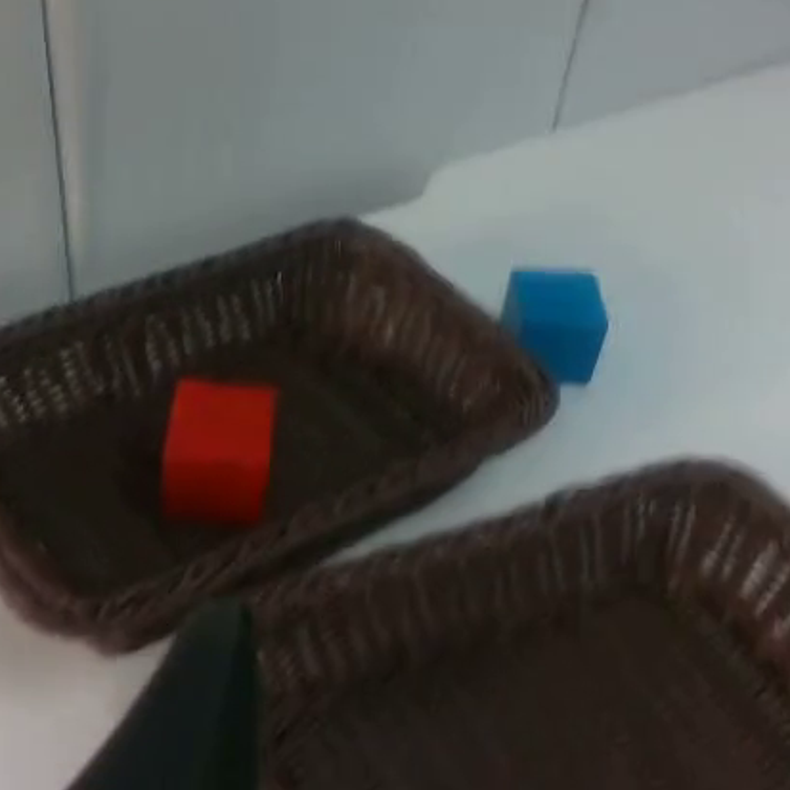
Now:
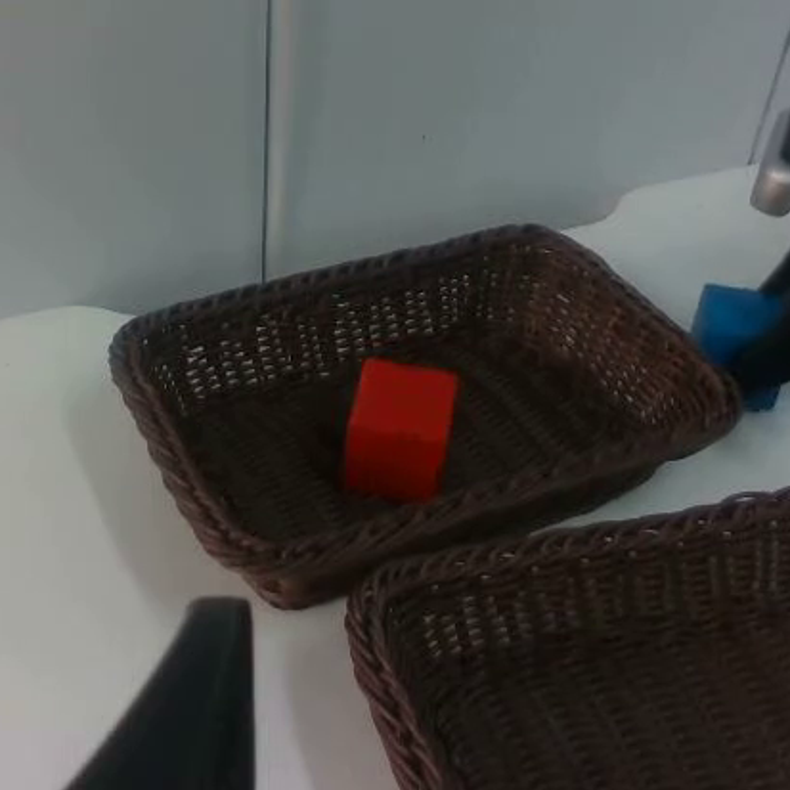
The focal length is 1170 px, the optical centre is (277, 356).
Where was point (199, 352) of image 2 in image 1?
[1, 384]
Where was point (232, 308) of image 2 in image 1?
[33, 335]
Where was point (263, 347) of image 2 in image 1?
[70, 371]
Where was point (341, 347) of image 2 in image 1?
[154, 362]
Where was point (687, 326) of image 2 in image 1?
[499, 312]
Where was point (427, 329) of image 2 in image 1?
[244, 335]
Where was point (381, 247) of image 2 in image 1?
[193, 246]
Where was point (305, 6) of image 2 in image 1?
[83, 3]
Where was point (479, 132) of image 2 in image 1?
[282, 121]
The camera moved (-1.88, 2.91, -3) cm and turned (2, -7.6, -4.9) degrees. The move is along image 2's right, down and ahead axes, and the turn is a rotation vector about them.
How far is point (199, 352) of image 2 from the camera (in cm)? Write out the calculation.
Same point in image 1: (1, 384)
Lens distortion: small
Without the rotation = (1, 384) rotated by (-2, 7.6, 4.9) degrees = (157, 407)
Shift in y = 407 - 352 = 55 px
Pixels from centre = 407 - 356 = 51 px
Depth = (focal length * move down - pixels from centre * move ahead) / shift = (1170 * 2.91 - 51 * (-3)) / 55 = (3404.7 - (-153)) / 55 = 3557.7 / 55 = 64.7 cm
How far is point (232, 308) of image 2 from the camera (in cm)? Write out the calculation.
Same point in image 1: (33, 335)
Lens distortion: small
Without the rotation = (33, 335) rotated by (-2, 7.6, 4.9) degrees = (192, 362)
Shift in y = 362 - 308 = 54 px
Pixels from centre = 362 - 356 = 6 px
Depth = (focal length * move down - pixels from centre * move ahead) / shift = (1170 * 2.91 - 6 * (-3)) / 54 = (3404.7 - (-18)) / 54 = 3422.7 / 54 = 63.4 cm
